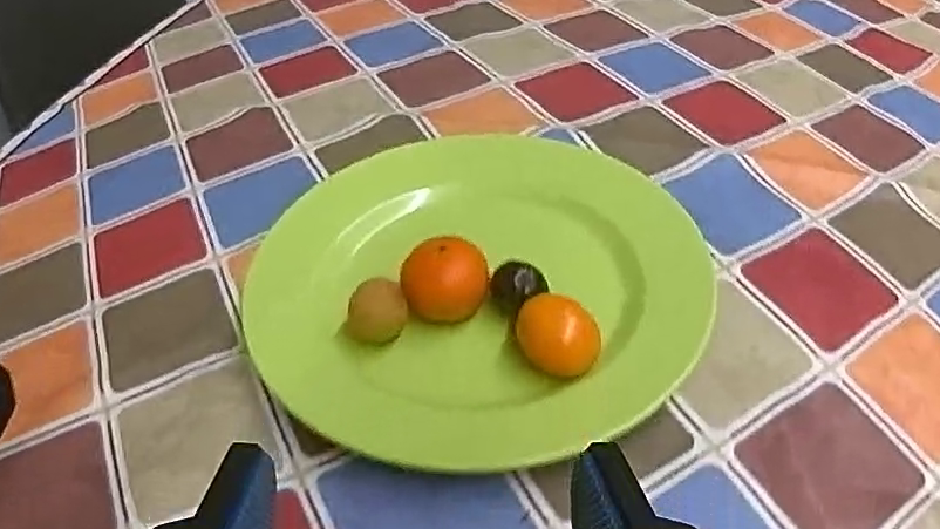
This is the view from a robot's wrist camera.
Question: To tow the tan round fruit at [376, 310] over to the small orange at [559, 337], which way should the robot drag it, right or left?
1: left
2: right
Answer: 2

Question: Would a sleeve tailored to the lime-green plate at [442, 400] be too loose on the small orange at [559, 337]?
1: no
2: yes
Answer: 2

Question: Would light from a torch held at the tan round fruit at [376, 310] have to travel right or left across the picture to reach the small orange at [559, 337]?
1: right
2: left
Answer: 1

Question: Which one would leave more free room on a small plate if set down on it, the lime-green plate at [442, 400] or the small orange at [559, 337]?
1: the lime-green plate
2: the small orange
Answer: 2

